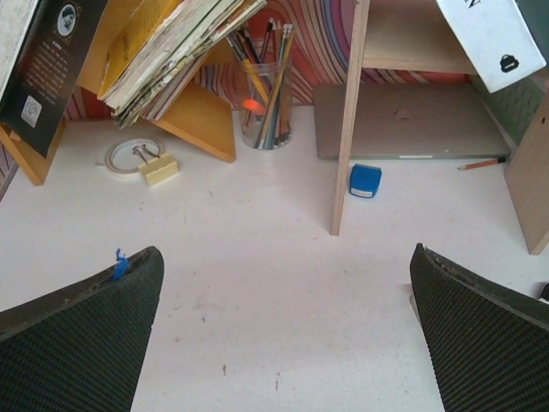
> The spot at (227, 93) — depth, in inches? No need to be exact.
It's about 29 in away.
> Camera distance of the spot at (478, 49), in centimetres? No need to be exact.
About 27 cm from the camera.
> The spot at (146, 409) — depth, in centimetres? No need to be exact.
Roughly 39 cm from the viewpoint.
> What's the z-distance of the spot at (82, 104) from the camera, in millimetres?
Somewhere near 712 mm.
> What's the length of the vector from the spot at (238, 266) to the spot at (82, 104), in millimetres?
Approximately 447 mm.
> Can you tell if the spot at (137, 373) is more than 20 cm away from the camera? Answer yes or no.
no
